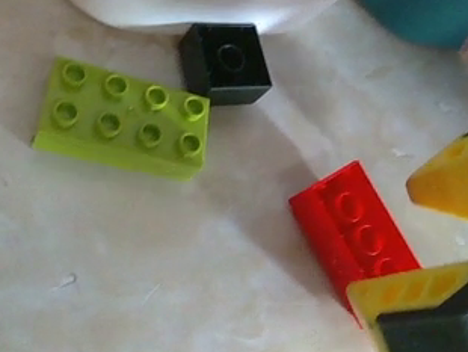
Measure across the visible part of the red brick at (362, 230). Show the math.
Physical size ≈ 3.8 cm
Endpoints: (315, 258), (390, 215)
Size in pixels = √((390 - 315)² + (258 - 215)²) = 86 px
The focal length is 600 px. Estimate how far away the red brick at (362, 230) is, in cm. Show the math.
Distance = focal length · physical size / size in pixels = 600 · 3.8 / 86 = 26.5 cm
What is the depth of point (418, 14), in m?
0.32
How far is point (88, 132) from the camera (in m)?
0.22
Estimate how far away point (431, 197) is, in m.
0.28
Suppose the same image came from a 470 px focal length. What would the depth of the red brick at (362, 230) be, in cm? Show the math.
Distance = focal length · physical size / size in pixels = 470 · 3.8 / 86 = 20.8 cm
